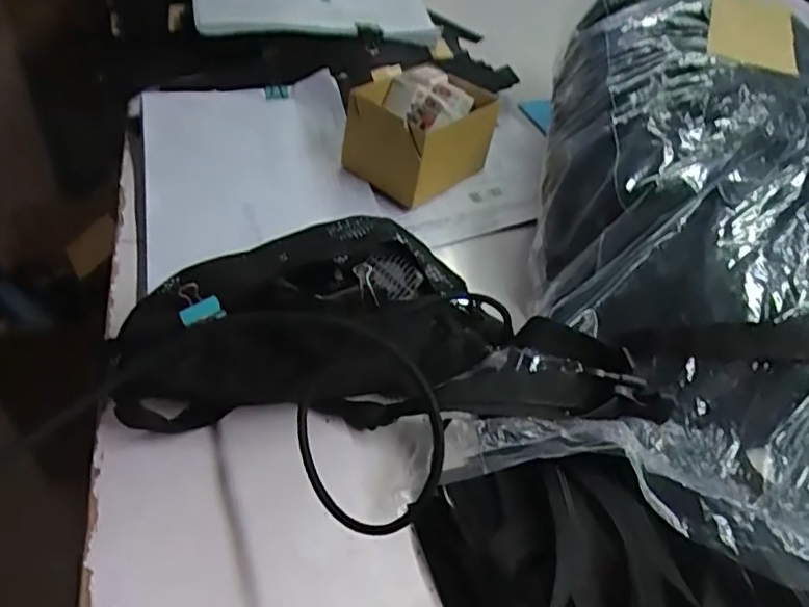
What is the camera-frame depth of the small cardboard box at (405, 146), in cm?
67.5
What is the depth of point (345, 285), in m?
0.424
